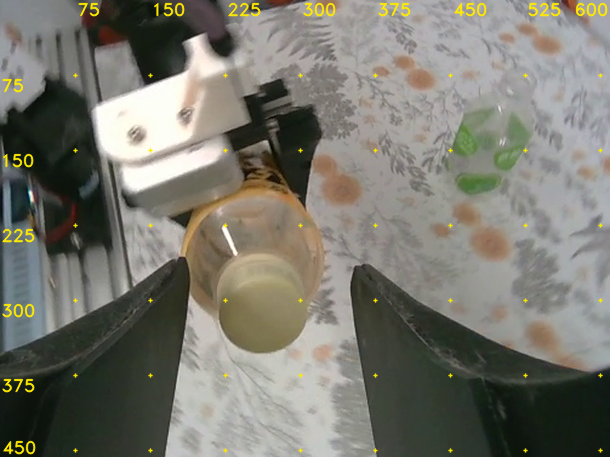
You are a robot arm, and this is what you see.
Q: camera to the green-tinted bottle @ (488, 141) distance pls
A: About 18.6 in
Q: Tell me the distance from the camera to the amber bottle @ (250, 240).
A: About 7.2 in
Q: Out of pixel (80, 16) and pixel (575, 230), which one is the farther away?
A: Pixel (80, 16)
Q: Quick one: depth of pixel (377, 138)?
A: About 23.8 in
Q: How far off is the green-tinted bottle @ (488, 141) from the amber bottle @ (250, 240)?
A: About 14.2 in
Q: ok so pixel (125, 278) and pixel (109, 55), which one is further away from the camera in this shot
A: Pixel (109, 55)
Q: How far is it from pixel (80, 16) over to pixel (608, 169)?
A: About 30.3 in
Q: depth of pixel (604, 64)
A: About 26.8 in
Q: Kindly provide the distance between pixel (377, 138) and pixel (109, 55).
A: About 16.6 in
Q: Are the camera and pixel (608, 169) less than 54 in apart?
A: Yes
